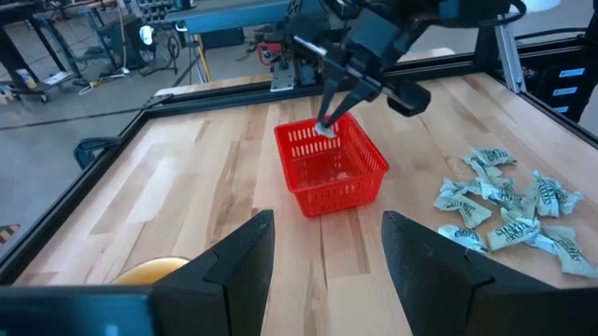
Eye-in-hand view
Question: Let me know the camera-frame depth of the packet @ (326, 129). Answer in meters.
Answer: 0.386

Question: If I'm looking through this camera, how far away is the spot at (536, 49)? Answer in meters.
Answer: 0.605

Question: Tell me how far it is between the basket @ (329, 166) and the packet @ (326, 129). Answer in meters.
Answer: 0.065

